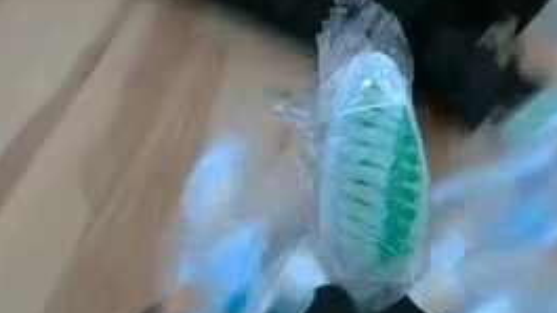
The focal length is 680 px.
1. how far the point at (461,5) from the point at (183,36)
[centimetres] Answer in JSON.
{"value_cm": 20}
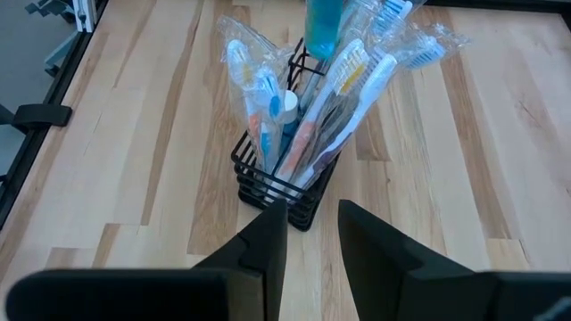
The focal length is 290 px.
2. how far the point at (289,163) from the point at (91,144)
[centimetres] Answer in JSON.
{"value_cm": 25}
